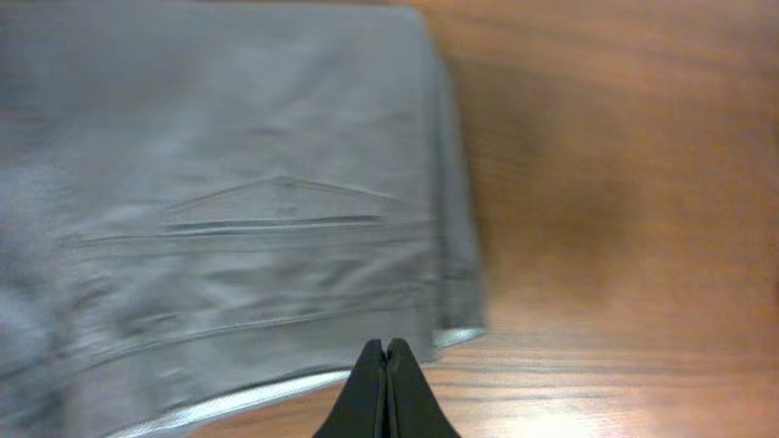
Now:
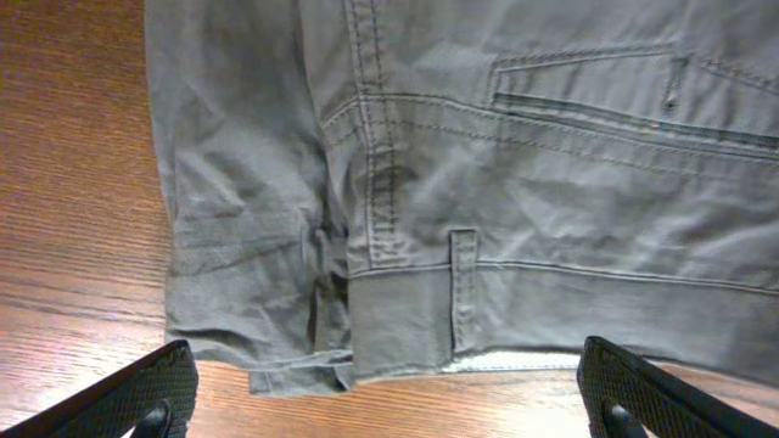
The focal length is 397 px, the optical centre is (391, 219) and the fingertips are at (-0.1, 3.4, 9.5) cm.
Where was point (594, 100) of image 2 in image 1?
[237, 217]
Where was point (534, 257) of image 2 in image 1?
[224, 323]
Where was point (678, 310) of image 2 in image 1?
[333, 334]
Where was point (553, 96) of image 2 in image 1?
[207, 220]
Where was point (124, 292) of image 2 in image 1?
out of view
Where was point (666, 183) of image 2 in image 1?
[304, 255]
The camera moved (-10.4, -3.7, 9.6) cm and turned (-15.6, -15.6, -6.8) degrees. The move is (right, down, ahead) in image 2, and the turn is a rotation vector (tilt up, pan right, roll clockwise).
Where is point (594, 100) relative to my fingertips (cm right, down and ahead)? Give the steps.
In image 1: (237, 217)
Lens distortion: small
Without the rotation = (237, 217) rotated by (15.6, 15.6, 6.8) degrees = (356, 97)
Disparity in x = 356 - 594 = -238 px
Pixels from centre = 356 - 391 = -35 px
Depth = (focal length * move right - pixels from centre * move ahead) / disparity = (397 * (-10.4) - (-35) * 9.6) / (-238) = (-4128.8 - (-336)) / (-238) = -3792.8 / (-238) = 15.9 cm
Right of the camera = (x - centre x) * depth / focal length = (594 - 391) * 15.9 / 397 = 8.1 cm
Down from the camera = (y - centre y) * depth / focal length = (100 - 219) * 15.9 / 397 = -4.8 cm
Offset = (right, down, depth) - fingertips = (8.1, -4.8, 15.9) - (-0.1, 3.4, 9.5) = (8.2, -8.2, 6.4) cm
Is that point where the fingertips would close? no
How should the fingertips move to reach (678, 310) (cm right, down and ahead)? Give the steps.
In image 1: (333, 334)
Lens distortion: small
Without the rotation = (333, 334) rotated by (15.6, 15.6, 6.8) degrees = (436, 221)
Disparity in x = 436 - 678 = -242 px
Pixels from centre = 436 - 391 = 45 px
Depth = (focal length * move right - pixels from centre * move ahead) / disparity = (397 * (-10.4) - 45 * 9.6) / (-242) = (-4128.8 - 432) / (-242) = -4560.8 / (-242) = 18.8 cm
Right of the camera: about 13.8 cm
Down from the camera: about 4.4 cm
Offset = (right, down, depth) - fingertips = (13.8, 4.4, 18.8) - (-0.1, 3.4, 9.5) = (13.9, 1.0, 9.3) cm
Is that point where the fingertips would close? no
